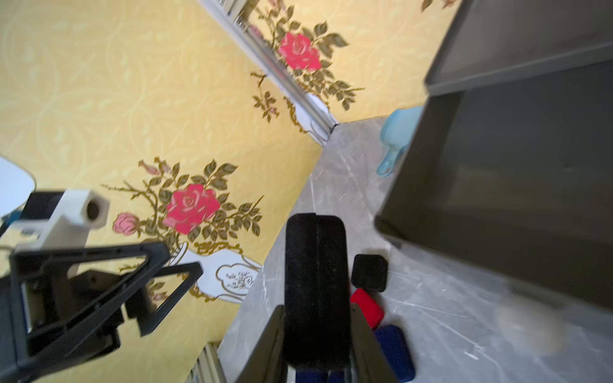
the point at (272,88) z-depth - 0.66 meters
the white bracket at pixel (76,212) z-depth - 0.20 meters
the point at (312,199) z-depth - 0.61 meters
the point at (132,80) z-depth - 0.46 meters
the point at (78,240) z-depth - 0.20 meters
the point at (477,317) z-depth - 0.26 meters
